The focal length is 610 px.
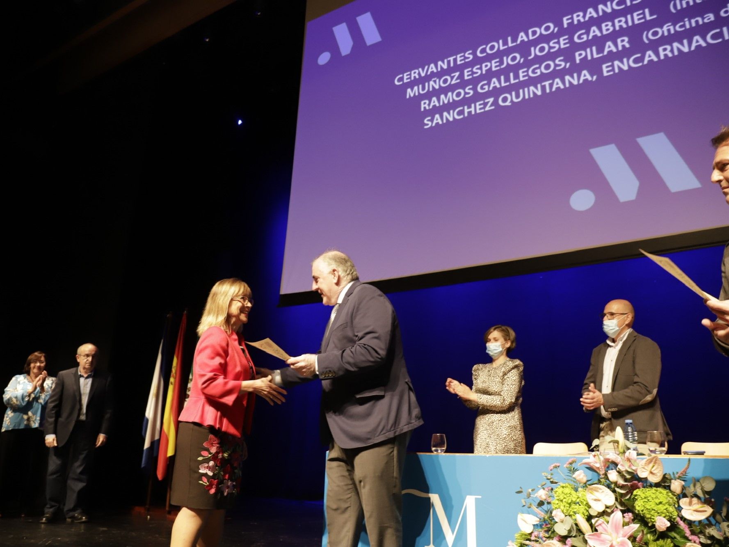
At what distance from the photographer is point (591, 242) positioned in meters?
3.35

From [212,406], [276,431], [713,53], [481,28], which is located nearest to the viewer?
[212,406]

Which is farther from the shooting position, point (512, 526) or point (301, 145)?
point (301, 145)

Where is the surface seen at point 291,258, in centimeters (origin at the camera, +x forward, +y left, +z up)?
(455, 54, 11)

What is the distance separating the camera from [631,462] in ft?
5.72

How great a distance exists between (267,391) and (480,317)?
331 centimetres

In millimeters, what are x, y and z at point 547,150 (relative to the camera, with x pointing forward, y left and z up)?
(3616, -1084, 728)

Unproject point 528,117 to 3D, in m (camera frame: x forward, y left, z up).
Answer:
(3.71, -0.99, 0.94)

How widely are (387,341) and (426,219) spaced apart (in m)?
1.90

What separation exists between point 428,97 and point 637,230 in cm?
166

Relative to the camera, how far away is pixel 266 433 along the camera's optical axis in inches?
277

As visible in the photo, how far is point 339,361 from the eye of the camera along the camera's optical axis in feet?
7.23

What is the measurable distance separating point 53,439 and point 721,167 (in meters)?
4.96

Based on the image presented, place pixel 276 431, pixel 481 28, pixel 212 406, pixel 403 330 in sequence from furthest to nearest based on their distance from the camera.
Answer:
pixel 276 431 → pixel 403 330 → pixel 481 28 → pixel 212 406

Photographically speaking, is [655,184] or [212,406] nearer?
[212,406]

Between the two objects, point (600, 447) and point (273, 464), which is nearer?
point (600, 447)

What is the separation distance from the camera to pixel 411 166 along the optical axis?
4.11 metres

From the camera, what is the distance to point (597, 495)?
5.57 feet

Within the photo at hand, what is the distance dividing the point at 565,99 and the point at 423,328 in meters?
2.77

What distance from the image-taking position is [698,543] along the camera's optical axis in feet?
5.18

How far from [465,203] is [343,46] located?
178 centimetres

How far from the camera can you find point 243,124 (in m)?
7.57

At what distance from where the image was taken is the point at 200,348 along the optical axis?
2475 mm
